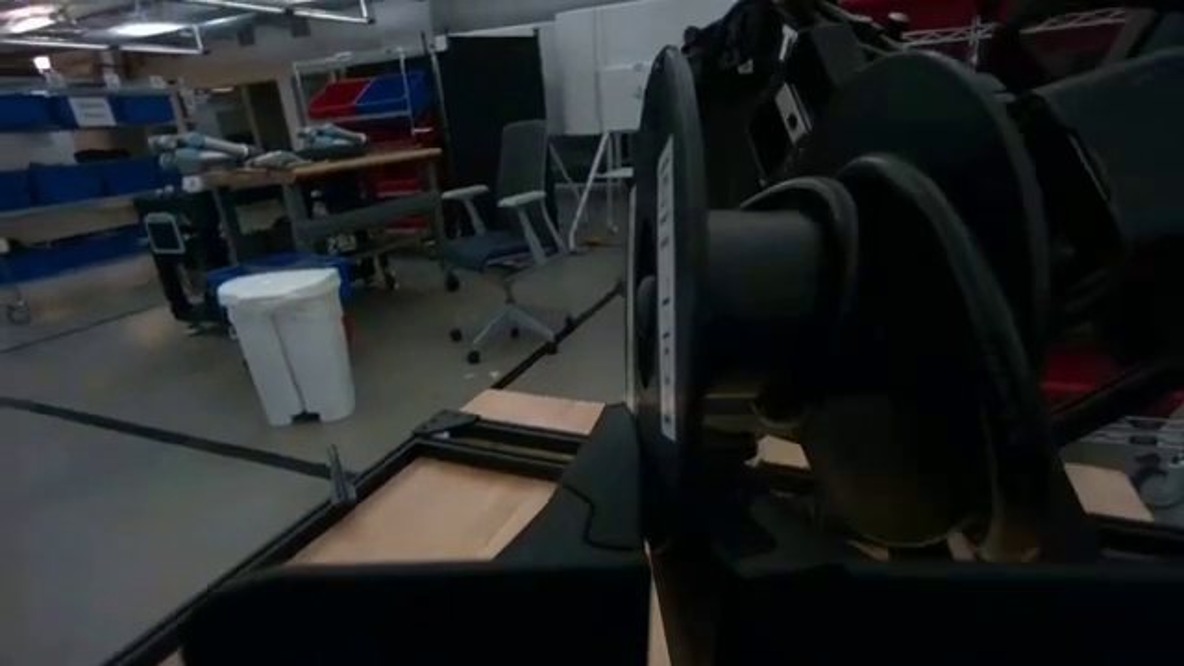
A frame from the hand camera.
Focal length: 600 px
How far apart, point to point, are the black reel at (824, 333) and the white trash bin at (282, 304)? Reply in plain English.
My estimate is 8.3 feet.
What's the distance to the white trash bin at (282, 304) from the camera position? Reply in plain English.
Its depth is about 7.6 feet.
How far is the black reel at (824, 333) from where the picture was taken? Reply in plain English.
Depth: 0.4 feet.
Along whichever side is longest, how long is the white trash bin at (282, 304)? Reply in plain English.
close to 2.0 feet
